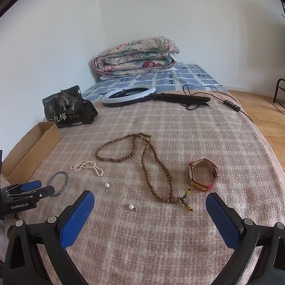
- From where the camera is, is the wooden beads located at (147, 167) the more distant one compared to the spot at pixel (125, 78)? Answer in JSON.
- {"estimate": false}
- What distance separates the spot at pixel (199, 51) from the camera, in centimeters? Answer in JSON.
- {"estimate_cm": 118.2}
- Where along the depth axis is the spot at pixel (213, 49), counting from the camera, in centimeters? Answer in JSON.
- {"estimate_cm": 111.4}
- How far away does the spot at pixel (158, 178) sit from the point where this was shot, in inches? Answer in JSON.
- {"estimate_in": 9.1}
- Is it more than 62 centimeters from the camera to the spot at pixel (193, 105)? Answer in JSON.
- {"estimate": false}
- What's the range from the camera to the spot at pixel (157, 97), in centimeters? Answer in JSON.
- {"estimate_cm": 49.1}
